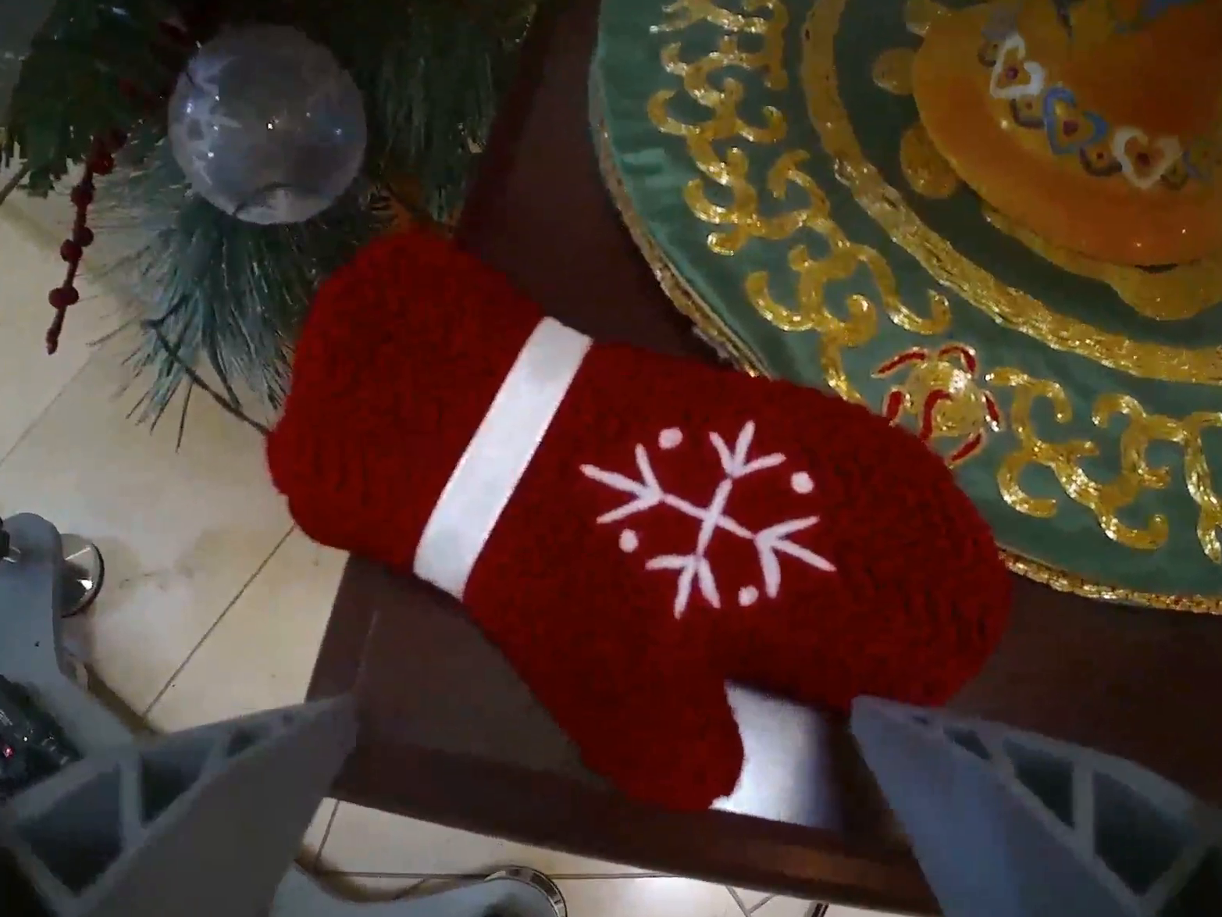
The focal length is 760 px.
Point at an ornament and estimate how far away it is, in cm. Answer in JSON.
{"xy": [268, 130], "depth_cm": 27.5}
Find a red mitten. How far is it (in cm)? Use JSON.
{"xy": [656, 528], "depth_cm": 12.0}
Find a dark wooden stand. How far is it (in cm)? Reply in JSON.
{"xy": [434, 732], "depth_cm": 13.2}
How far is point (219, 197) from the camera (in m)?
0.285
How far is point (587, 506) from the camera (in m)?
0.122
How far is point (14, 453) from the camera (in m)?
0.910
